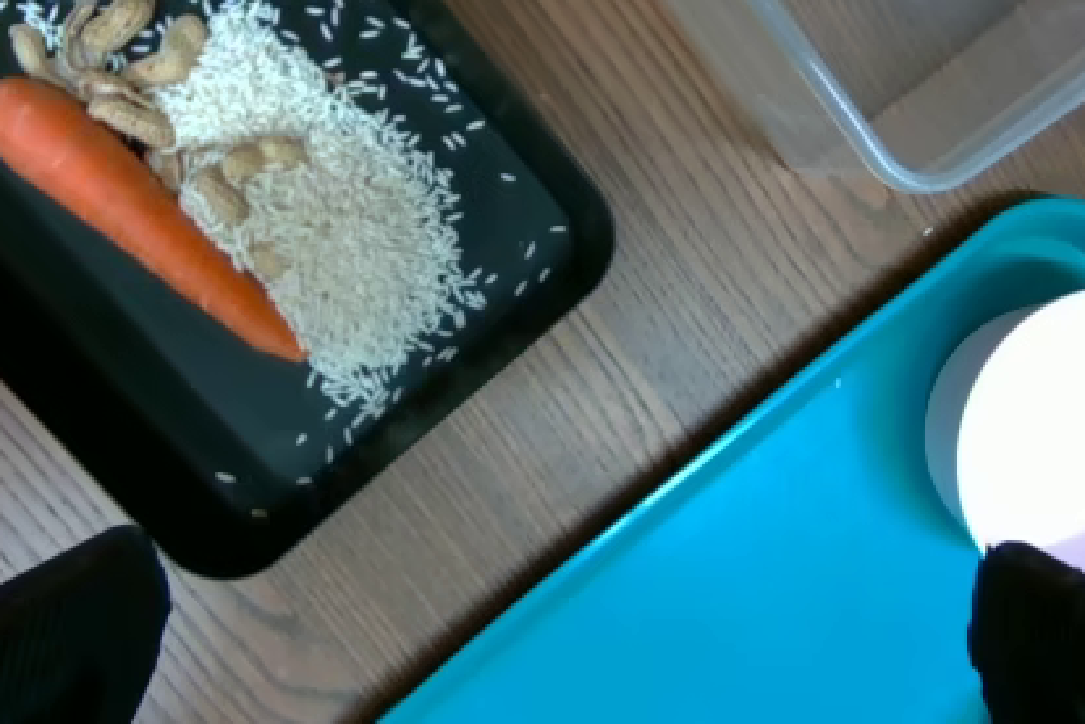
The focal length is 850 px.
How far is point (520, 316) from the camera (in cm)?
32.1
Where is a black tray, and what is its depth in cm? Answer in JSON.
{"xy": [140, 381], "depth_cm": 30.9}
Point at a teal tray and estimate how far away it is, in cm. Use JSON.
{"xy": [753, 617], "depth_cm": 33.7}
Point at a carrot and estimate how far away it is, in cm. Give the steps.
Pixel: (58, 150)
Opposite edges: (124, 249), (169, 191)
Span in the image = sqrt((169 - 124)**2 + (249 - 191)**2) = 73 px
Actual span ~ 2.5 cm
Depth = focal length * actual span / span in the image = 850 * 2.5 / 73 = 29.1 cm
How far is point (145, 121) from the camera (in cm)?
29.2
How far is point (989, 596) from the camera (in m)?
0.093
